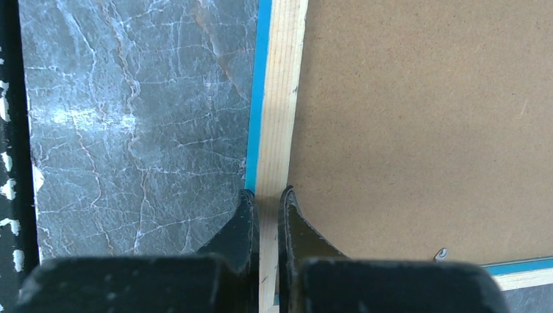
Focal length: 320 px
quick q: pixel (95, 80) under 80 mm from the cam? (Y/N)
N.

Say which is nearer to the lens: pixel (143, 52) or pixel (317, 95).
pixel (143, 52)

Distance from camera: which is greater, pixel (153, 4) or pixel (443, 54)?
pixel (443, 54)

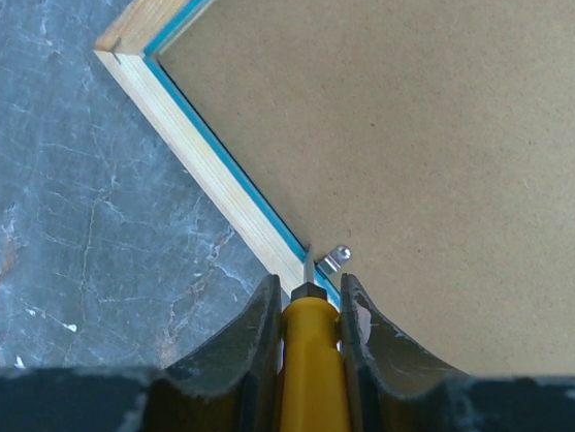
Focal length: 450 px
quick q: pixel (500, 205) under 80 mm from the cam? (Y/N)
N.

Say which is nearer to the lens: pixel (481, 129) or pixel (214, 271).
pixel (481, 129)

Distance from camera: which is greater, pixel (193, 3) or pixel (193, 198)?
pixel (193, 198)

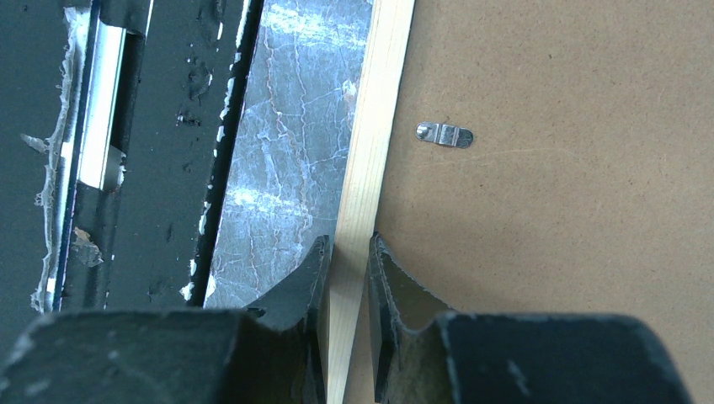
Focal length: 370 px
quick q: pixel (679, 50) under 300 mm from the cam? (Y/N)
Y.

